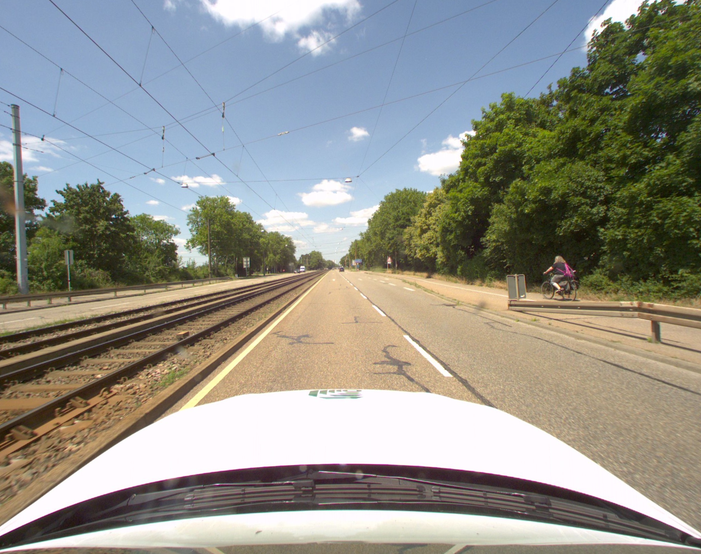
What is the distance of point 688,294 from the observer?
392 inches

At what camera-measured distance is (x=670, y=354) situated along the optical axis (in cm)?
564

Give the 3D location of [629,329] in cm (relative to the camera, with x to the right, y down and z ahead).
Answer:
(609, 113, 758)

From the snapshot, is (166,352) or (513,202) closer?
(166,352)

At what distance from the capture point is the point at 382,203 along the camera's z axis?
238ft

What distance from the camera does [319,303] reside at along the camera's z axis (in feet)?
49.7

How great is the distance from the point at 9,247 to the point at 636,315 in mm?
33147

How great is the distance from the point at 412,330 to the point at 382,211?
65817mm

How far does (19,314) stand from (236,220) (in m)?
51.5

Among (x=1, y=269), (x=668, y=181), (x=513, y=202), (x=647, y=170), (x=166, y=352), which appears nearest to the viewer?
(x=166, y=352)

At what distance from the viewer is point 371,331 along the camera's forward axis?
8235mm

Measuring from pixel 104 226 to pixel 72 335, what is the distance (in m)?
26.2

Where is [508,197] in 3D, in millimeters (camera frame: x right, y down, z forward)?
(7029, -3551, 14956)

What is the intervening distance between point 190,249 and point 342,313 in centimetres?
6162

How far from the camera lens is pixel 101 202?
29.1m

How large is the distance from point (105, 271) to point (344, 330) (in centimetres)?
3282

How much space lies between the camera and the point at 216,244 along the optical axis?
6294cm

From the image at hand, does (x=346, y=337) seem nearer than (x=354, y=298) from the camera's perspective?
Yes

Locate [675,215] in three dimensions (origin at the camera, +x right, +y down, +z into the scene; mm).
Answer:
(9041, -1695, 9628)

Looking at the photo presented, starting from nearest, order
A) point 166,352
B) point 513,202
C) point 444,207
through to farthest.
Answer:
point 166,352, point 513,202, point 444,207

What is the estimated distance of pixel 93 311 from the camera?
15.6 meters

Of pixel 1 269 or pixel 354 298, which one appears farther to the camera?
pixel 1 269

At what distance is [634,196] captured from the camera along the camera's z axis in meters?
10.7
